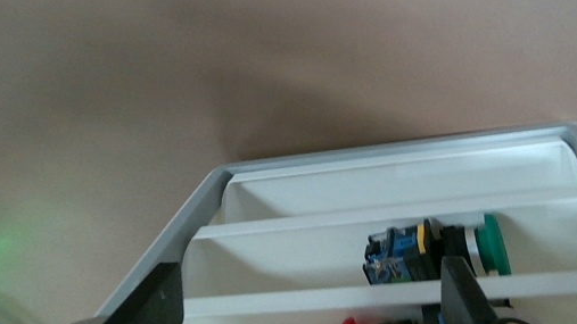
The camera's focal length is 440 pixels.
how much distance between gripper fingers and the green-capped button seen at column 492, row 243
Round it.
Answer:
11 cm
